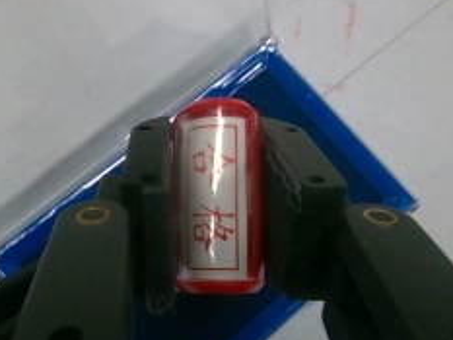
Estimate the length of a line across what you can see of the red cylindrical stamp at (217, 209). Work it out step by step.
Physical span ≈ 4.7 cm
Edge pixels: (216, 100), (219, 292)
Apparent span = √((219 - 216)² + (292 - 100)²) = 192 px
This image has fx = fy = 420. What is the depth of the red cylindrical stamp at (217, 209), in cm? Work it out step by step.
Distance = focal length · physical span / apparent span = 420 · 4.7 / 192 = 10.3 cm
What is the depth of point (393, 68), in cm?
18.1
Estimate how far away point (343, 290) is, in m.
0.079
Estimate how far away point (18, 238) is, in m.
0.145
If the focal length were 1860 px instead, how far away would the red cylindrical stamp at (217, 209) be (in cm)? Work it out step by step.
Distance = focal length · physical span / apparent span = 1860 · 4.7 / 192 = 45.5 cm
